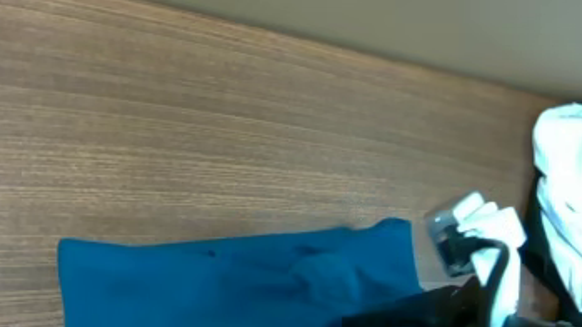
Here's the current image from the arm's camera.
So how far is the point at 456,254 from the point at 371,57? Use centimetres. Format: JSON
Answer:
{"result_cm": 29.3}
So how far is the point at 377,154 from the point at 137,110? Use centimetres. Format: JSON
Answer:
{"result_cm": 22.1}
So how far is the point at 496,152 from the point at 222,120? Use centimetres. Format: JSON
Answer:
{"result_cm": 32.1}
